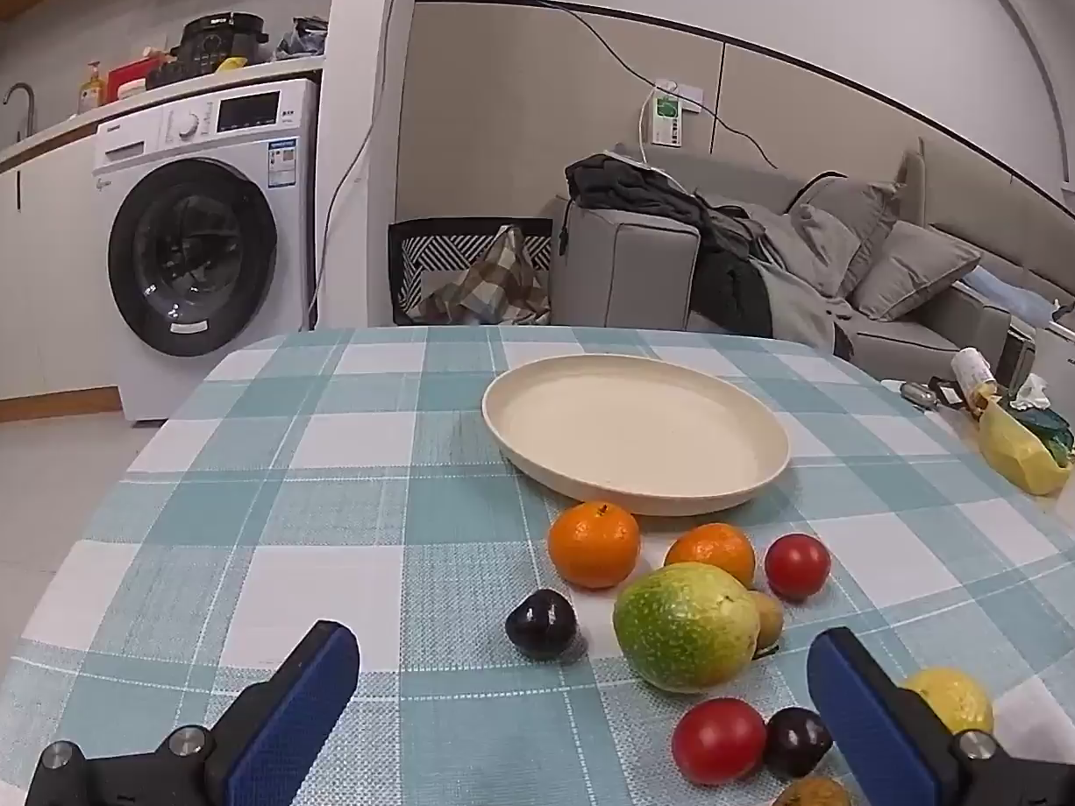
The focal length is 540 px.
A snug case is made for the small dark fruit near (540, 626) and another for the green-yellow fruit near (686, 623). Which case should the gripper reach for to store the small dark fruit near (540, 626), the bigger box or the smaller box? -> The smaller box
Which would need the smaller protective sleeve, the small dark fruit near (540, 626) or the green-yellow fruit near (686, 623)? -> The small dark fruit
